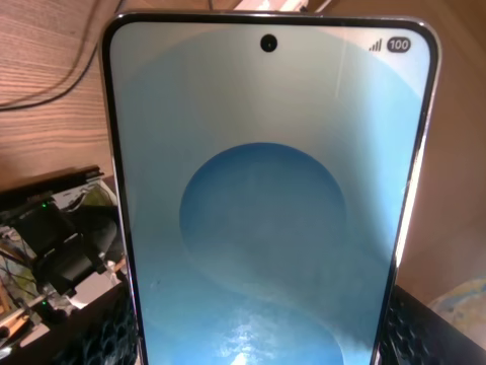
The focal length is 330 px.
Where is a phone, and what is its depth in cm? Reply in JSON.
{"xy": [269, 104], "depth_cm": 7.4}
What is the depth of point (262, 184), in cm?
8.0
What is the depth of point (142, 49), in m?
0.071
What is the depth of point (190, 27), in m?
0.069
